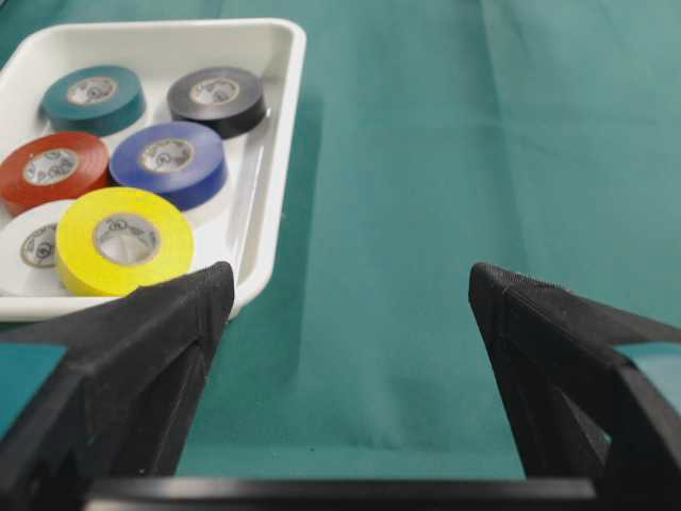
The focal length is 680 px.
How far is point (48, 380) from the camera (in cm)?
9.3
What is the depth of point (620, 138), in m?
0.473
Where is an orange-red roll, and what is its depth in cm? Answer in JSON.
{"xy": [62, 165], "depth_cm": 44.8}
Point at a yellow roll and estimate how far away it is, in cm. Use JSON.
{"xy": [123, 240], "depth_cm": 38.9}
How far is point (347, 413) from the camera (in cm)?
33.5
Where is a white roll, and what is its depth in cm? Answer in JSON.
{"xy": [27, 238], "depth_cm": 40.2}
